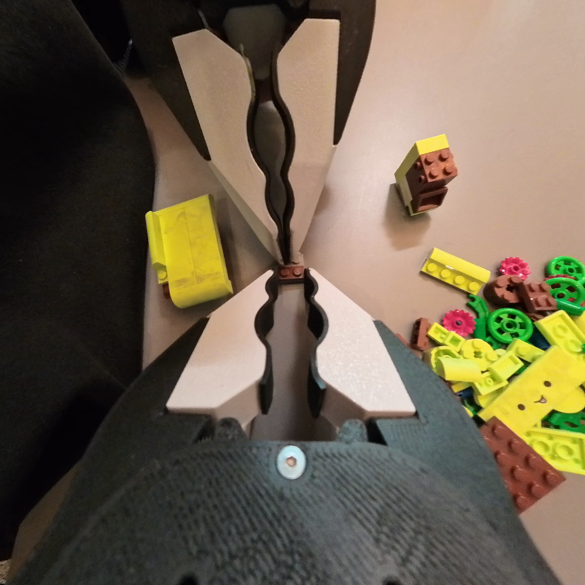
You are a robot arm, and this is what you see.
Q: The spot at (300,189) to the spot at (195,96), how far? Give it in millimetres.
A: 56 millimeters
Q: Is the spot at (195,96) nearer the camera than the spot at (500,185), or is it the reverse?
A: the spot at (195,96)
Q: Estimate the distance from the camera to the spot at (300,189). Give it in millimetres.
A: 120 millimeters
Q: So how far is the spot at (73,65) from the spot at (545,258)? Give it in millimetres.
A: 295 millimeters
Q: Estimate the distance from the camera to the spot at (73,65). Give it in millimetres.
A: 139 millimeters
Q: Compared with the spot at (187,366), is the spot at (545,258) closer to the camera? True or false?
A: false
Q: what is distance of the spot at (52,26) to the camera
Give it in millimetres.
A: 129 millimeters
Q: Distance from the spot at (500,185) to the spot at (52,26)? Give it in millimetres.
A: 272 millimeters
